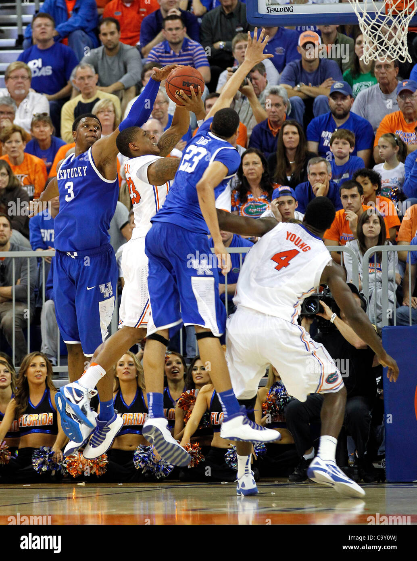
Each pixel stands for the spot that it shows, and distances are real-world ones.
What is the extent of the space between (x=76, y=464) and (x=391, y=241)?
438 cm

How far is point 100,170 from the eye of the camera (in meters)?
6.98

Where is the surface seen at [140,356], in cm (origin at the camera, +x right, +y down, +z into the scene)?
(-79, 88, 906)

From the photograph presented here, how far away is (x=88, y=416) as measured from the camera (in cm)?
641

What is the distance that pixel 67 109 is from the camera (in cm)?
1222

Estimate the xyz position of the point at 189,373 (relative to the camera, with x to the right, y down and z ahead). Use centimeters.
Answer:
(-21, 102, 856)

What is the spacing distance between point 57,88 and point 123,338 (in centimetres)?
781

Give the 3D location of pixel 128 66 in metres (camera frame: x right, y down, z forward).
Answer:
(-1.29, -3.44, 12.62)

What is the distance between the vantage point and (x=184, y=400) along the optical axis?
848cm

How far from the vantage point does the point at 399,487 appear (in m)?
6.90

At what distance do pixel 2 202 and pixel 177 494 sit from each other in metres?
5.43

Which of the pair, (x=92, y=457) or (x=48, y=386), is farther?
(x=48, y=386)

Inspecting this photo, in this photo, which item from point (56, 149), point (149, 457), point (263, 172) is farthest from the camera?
point (56, 149)

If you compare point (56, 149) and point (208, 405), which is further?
point (56, 149)

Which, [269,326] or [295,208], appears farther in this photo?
[295,208]

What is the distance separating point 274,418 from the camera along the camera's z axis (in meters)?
8.20

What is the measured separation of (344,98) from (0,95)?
5623 millimetres

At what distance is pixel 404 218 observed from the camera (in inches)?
357

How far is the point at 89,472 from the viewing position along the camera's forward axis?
327 inches

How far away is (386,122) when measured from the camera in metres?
10.6

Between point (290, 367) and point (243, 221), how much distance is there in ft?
3.88

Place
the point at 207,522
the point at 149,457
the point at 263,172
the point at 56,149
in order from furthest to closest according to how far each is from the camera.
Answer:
the point at 56,149, the point at 263,172, the point at 149,457, the point at 207,522
